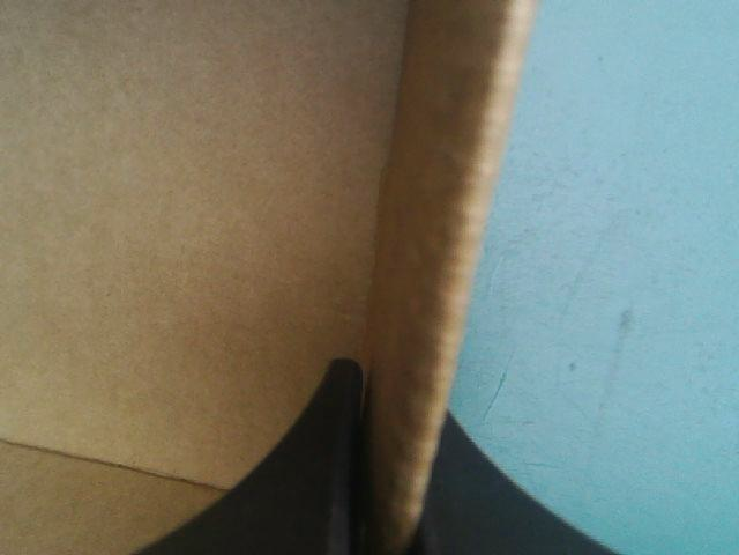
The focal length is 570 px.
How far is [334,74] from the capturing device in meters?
0.154

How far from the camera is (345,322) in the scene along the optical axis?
17.3 centimetres

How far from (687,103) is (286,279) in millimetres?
259

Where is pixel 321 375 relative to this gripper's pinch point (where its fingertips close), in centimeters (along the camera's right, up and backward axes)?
(-1.6, -0.7, -5.6)

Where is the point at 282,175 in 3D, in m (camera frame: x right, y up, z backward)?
(-0.024, 0.022, -0.163)

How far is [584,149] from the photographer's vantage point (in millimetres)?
314

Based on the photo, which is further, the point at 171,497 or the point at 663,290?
the point at 663,290

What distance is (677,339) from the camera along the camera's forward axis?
301 mm

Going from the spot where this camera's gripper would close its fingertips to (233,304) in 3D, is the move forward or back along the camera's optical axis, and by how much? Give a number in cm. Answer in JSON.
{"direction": "forward", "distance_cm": 5.2}

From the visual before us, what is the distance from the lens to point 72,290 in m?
0.175

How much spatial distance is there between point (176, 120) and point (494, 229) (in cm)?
19.8

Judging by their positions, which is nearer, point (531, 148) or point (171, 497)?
point (171, 497)

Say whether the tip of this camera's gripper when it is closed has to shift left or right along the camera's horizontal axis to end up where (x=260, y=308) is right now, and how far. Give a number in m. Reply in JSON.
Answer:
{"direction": "left", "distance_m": 0.034}

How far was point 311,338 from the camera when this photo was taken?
175 mm

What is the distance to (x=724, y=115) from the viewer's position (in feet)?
1.021

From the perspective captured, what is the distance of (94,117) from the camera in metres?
0.159

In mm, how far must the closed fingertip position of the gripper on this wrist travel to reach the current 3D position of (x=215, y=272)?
73

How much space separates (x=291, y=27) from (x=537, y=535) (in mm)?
131

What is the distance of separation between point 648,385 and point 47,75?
0.298 meters

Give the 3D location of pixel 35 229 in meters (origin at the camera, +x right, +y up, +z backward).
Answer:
(-0.098, 0.006, -0.170)

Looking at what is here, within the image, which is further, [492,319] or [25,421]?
[492,319]

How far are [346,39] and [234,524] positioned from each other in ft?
0.401

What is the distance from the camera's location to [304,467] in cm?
7.9

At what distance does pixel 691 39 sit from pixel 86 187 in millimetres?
315

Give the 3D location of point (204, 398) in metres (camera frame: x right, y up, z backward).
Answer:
(-0.052, -0.047, -0.183)
